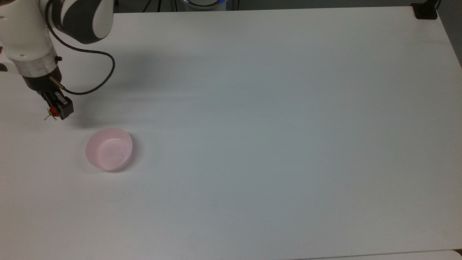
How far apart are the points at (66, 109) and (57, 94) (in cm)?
3.9
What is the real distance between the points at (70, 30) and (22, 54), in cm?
10.1
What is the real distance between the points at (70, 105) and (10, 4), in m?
0.272
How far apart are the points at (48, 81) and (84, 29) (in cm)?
16.8
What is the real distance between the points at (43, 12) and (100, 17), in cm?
10.7
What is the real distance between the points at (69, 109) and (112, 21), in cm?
26.4
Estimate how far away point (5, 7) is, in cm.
52.9
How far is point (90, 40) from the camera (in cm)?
63.4
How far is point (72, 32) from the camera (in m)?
0.610
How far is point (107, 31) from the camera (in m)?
0.647
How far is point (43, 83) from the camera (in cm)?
68.9
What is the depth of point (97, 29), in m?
0.617
